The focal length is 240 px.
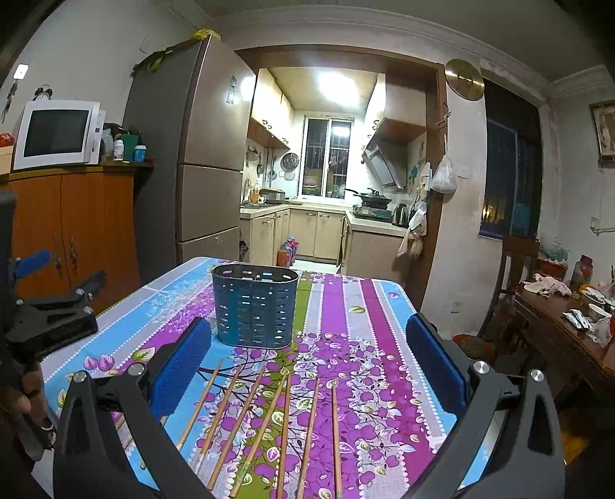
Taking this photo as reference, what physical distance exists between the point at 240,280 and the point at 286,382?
7.20 inches

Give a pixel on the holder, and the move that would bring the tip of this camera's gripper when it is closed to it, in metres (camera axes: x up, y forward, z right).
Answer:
(255, 305), offset (-0.051, 0.256, -0.092)

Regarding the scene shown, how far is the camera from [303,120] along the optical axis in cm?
340.4

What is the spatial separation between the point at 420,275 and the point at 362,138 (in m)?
2.655

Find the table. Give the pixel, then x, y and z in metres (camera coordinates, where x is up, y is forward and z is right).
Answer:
[384, 346], at (-0.193, 0.448, 0.158)

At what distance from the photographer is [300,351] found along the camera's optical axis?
1.384ft

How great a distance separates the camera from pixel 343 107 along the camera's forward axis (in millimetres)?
2992

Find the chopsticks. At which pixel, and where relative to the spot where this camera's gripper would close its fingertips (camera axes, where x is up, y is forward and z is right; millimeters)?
(268, 418), offset (-186, 130, -56)

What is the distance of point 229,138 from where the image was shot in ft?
3.777

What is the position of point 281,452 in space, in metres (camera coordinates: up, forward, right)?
(-0.239, 0.207, -0.033)

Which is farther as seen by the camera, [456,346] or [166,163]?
[166,163]

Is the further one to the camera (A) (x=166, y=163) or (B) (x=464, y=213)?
(B) (x=464, y=213)

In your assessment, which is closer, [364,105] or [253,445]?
[253,445]

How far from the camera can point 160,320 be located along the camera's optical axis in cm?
43.6

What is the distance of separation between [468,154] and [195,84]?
170.6cm

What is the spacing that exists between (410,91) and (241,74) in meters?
1.306

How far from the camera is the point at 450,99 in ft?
3.851

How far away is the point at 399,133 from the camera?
1828 mm

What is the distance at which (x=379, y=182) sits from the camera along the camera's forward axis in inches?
131.88

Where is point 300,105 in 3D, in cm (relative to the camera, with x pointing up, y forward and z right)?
(224.9, 306.5, -12.4)
